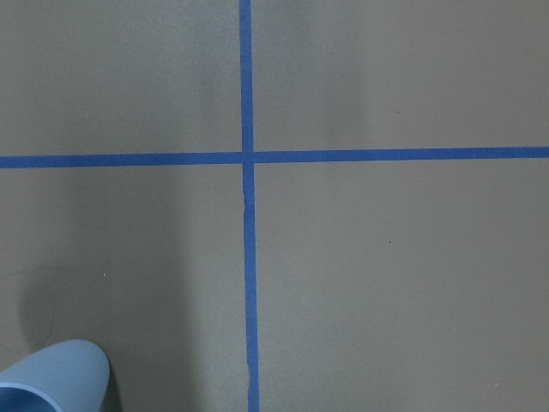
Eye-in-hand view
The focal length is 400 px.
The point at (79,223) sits 34.0cm from the camera.
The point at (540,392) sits 37.8cm from the camera.
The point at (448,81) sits 35.8cm from the camera.
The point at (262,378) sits 35.7cm from the camera.
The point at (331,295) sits 35.9cm from the camera.
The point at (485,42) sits 35.9cm from the camera.
